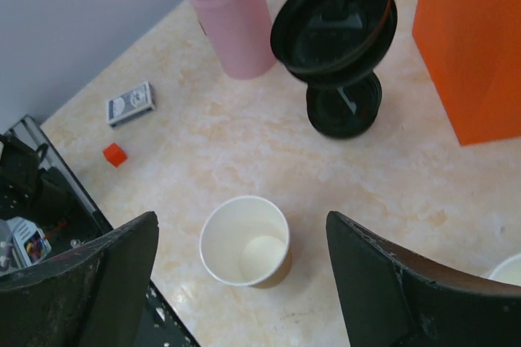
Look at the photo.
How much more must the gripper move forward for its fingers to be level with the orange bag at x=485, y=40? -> 19.1 cm
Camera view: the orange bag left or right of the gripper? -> right
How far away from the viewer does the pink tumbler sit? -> 43.5 cm
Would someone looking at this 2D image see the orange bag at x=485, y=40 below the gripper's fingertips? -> no
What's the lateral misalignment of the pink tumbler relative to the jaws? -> left 1.8 cm
